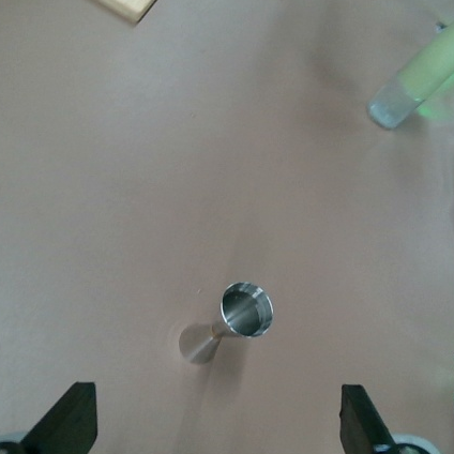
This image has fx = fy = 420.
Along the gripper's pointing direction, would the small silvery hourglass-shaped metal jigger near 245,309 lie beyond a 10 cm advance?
Yes.

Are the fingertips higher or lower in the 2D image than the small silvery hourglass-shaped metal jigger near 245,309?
The fingertips are lower in the 2D image.

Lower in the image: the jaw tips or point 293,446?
In the image, point 293,446 appears lower than the jaw tips.

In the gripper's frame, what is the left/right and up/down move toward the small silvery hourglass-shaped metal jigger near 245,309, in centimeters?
To center the small silvery hourglass-shaped metal jigger near 245,309 on the tool axis, the gripper moves 0.9 cm to the right and 2.2 cm down.

